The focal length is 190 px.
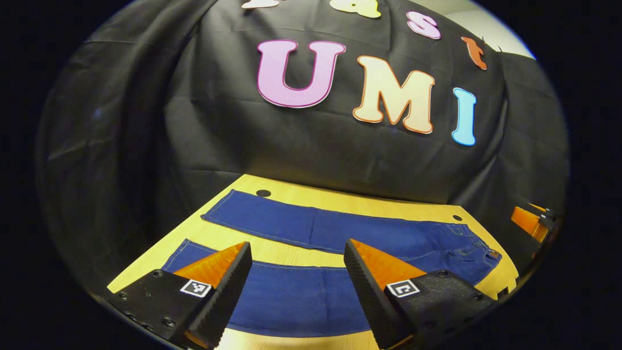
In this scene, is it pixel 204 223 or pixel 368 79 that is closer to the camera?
pixel 204 223

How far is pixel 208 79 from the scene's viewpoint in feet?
1.72

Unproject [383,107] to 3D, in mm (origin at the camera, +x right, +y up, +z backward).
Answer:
(248, 254, -538)

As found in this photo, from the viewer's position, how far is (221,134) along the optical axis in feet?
1.96

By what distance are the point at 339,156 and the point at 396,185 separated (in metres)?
0.26

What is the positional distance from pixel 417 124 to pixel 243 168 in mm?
665

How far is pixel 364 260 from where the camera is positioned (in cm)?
10.7

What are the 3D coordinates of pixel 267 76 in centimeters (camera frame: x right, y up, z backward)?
(-14.6, 38.4, -52.5)

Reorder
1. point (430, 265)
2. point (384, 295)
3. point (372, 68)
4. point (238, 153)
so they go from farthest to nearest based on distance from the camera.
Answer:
point (238, 153)
point (372, 68)
point (430, 265)
point (384, 295)

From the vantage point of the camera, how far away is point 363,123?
559mm

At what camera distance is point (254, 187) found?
59.9 cm

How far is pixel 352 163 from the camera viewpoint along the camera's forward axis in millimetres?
607

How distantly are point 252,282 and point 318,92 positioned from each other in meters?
0.60

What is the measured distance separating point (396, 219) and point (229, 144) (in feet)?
2.14

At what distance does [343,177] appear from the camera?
0.63 meters

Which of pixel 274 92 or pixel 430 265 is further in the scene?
pixel 274 92

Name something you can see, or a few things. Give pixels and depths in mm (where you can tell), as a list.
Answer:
- waist [478,257]
- wooden table [346,197]: 645 mm

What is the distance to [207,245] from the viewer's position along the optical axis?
30.3 cm
